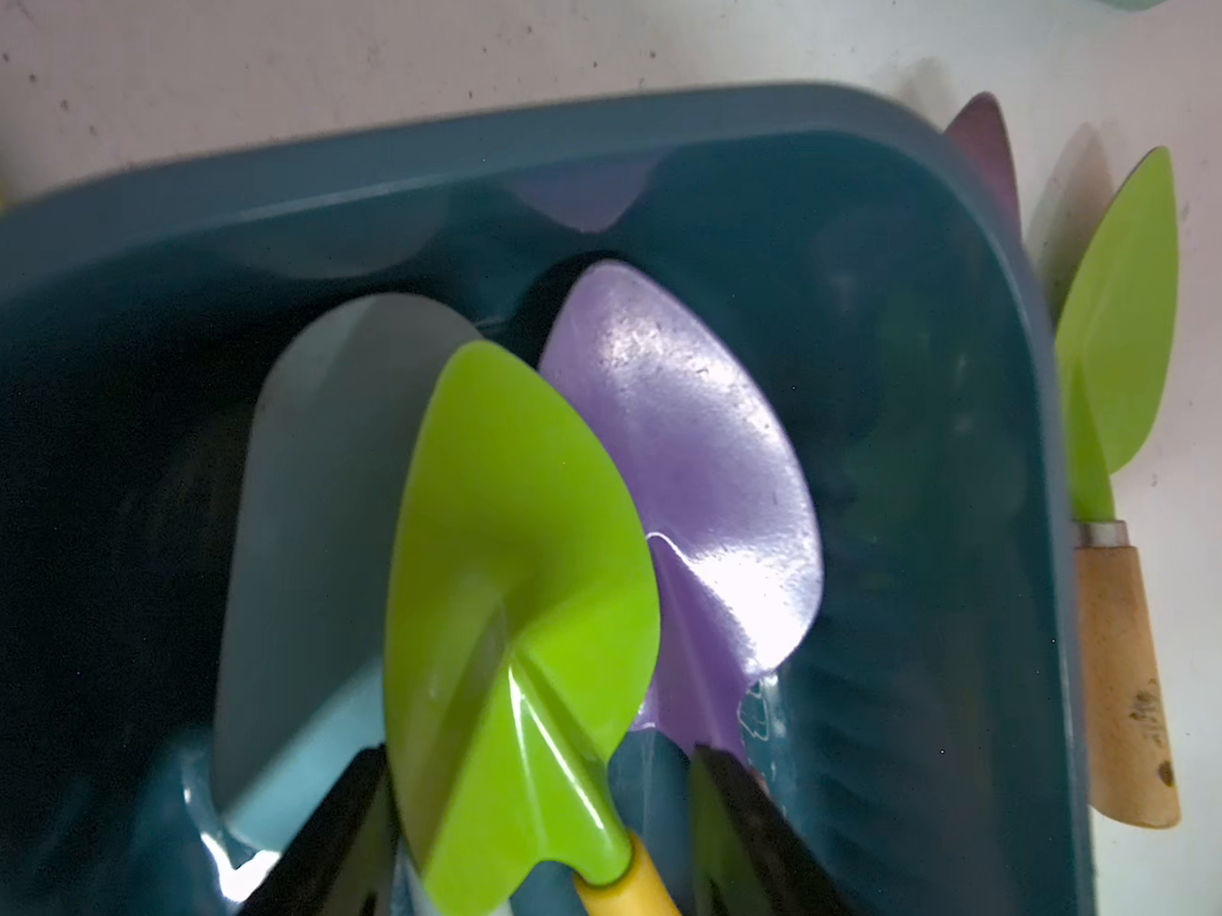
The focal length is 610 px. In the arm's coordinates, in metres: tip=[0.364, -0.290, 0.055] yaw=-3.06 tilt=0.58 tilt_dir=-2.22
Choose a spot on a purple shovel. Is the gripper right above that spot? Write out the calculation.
Purple shovel: at (679, 415)
Where the gripper would land: (539, 786)
Offset right in the image ≈ 0.046 m
Offset up in the image ≈ 0.053 m
Image right, in the arm's axes = (cos(yaw), sin(yaw)) = (cos(-3.06), sin(-3.06)) = (-0.997, -0.082)
Image up, in the arm's axes = (-sin(yaw), cos(yaw)) = (0.082, -0.997)
Move = offset right * image right + offset up * image up = 0.046 * (-0.997, -0.082) + 0.053 * (0.082, -0.997) = (-0.042, -0.057) m
Goal = tip + move = (0.364, -0.290) + (-0.042, -0.057) = (0.322, -0.347) m
Distance to move = sqrt((-0.042)^2 + (-0.057)^2) = 0.071 m
Lined up (within 0.02 m)? 0.071 >= 0.02, so no
